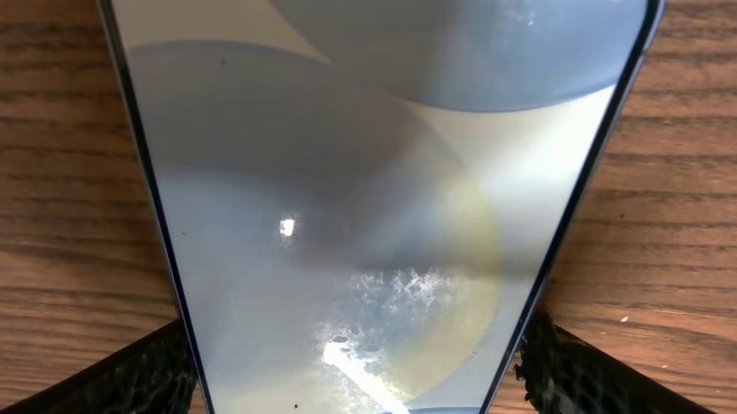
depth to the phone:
64 mm.
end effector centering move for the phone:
Right by 1 mm and up by 55 mm.
